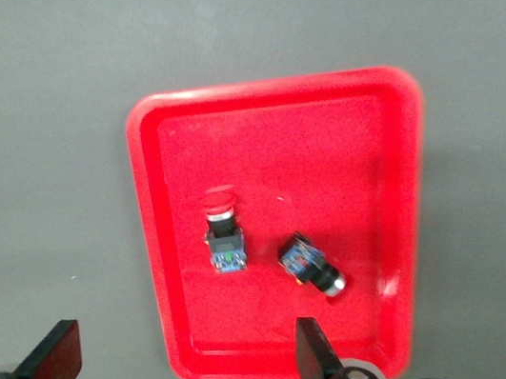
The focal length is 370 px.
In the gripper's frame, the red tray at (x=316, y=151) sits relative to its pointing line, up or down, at 9.5 centimeters up.
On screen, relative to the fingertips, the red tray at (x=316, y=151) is higher.
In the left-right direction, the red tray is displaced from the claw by 11.2 centimeters right.
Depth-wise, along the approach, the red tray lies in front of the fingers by 20.5 centimeters.
